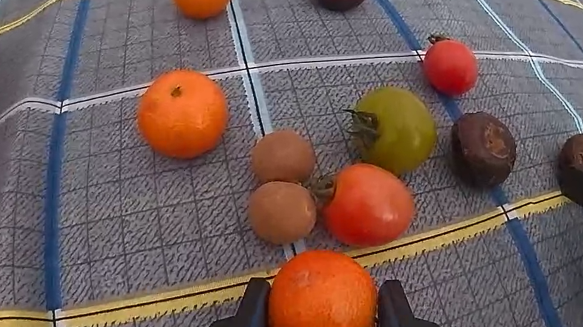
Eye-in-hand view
- Before I do anything, I need to know how wide the green tomato at (393, 128) is. Measure in inches. Leave out the unit.
= 1.3
- Camera-to-green tomato at (393, 128) range (inches)? Leave out the unit.
= 5.7
